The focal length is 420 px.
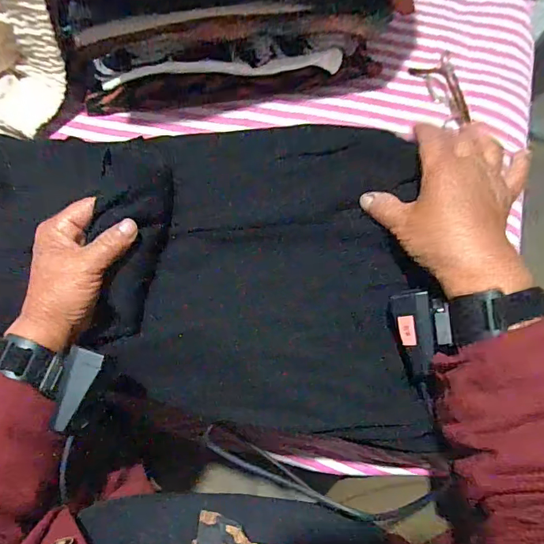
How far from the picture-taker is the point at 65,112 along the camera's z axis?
1.521 feet

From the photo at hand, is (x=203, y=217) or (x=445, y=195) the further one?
(x=203, y=217)

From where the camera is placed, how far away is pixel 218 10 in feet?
1.55

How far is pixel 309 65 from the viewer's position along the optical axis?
1.688ft

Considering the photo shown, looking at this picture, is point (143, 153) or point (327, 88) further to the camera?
point (327, 88)

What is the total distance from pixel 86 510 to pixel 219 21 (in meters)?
0.47

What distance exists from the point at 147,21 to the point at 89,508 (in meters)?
0.45

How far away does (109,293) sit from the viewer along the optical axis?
36.4 centimetres

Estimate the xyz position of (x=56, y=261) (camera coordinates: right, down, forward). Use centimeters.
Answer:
(-17.4, -0.6, 32.5)

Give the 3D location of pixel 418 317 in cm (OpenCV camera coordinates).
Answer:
(11.6, 4.2, 36.7)

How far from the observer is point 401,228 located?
0.39m

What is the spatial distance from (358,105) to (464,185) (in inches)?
7.60

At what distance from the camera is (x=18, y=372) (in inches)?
11.57

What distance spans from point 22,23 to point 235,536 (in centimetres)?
47.6

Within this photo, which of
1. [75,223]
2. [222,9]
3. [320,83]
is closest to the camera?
[75,223]

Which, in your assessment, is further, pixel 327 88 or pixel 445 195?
pixel 327 88

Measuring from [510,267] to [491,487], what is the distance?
15.7 centimetres

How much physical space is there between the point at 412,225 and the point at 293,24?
254 mm

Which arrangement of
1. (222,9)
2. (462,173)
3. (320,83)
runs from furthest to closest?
(320,83) → (222,9) → (462,173)

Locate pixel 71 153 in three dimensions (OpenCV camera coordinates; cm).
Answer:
(-20.3, -11.3, 42.9)

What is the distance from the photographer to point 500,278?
1.092 ft

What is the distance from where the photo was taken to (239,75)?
0.50 metres

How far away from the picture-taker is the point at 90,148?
43.5 centimetres
